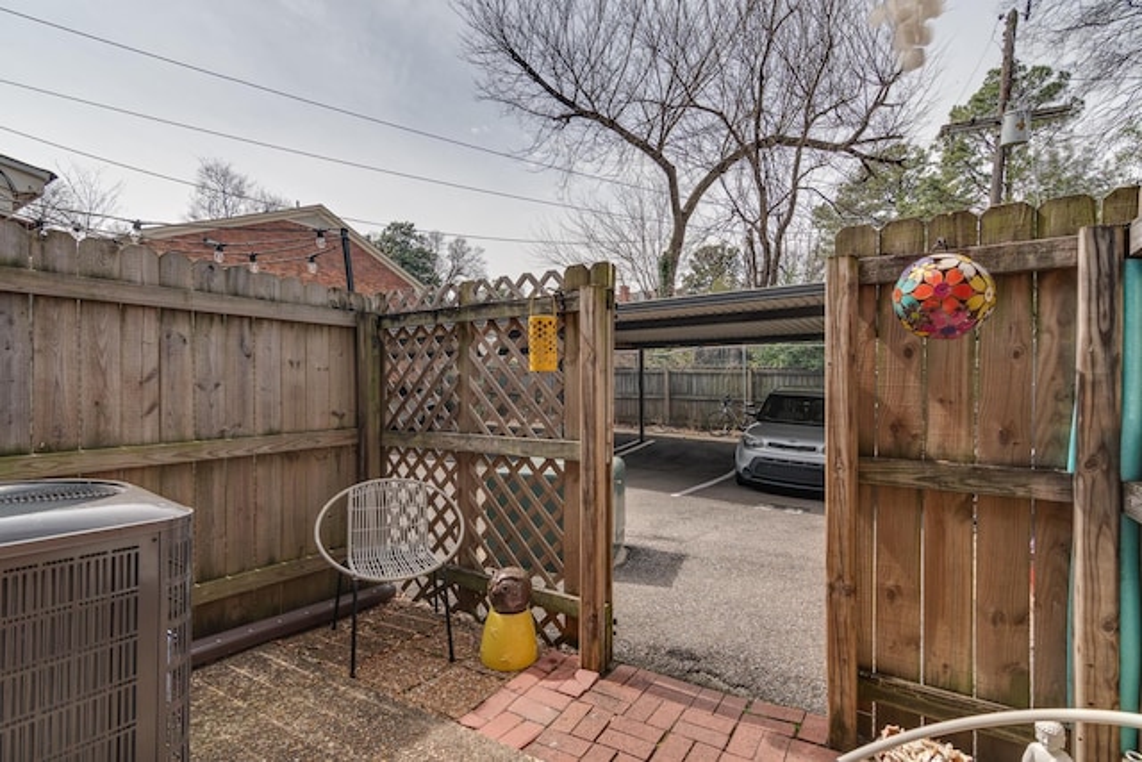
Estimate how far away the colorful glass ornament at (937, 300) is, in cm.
159.7
